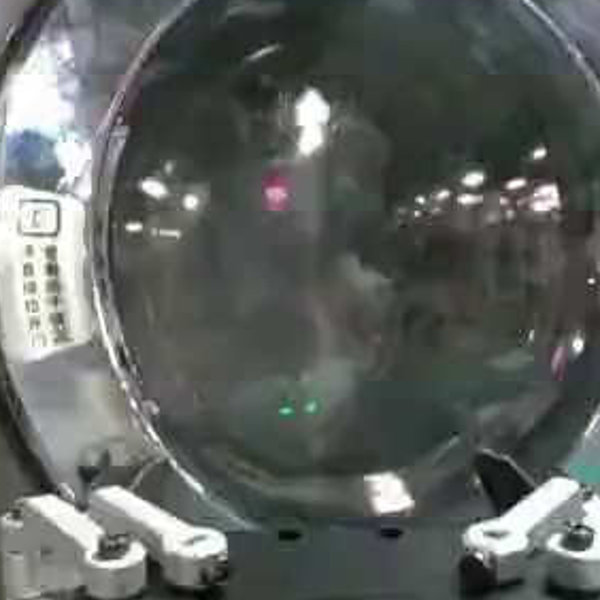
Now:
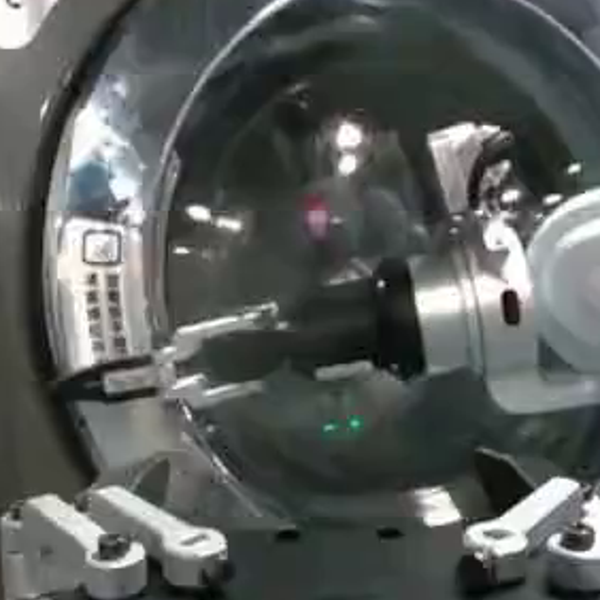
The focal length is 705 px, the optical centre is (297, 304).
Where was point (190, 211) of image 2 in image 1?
[139, 184]
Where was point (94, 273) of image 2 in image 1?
[31, 244]
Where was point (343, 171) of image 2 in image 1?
[303, 146]
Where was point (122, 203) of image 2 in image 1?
[62, 171]
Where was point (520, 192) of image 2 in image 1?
[482, 176]
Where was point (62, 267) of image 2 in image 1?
out of view
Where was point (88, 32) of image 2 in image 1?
out of view
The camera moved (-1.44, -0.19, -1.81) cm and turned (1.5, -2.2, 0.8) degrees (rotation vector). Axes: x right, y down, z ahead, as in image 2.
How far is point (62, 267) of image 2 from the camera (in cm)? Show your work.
Match in image 1: out of view, so can't triangulate
Depth by eye ≈ 46.1 cm
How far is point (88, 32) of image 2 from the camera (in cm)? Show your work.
Match in image 1: out of view, so can't triangulate
Depth by eye ≈ 47.8 cm
